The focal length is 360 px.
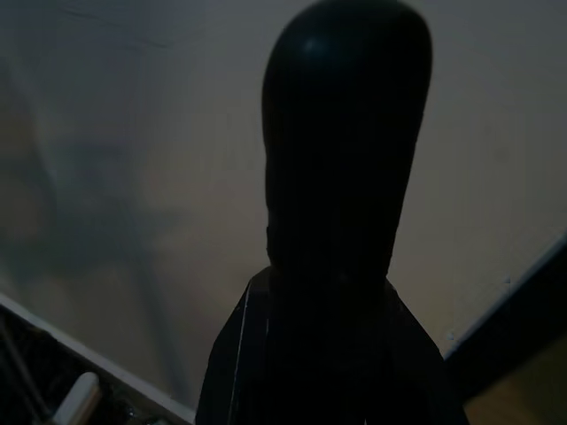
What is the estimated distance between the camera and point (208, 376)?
69 mm

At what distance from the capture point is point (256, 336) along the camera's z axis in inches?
2.83

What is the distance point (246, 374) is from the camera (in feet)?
0.218

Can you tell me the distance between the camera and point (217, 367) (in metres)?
0.070

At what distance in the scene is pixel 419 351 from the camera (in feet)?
0.236
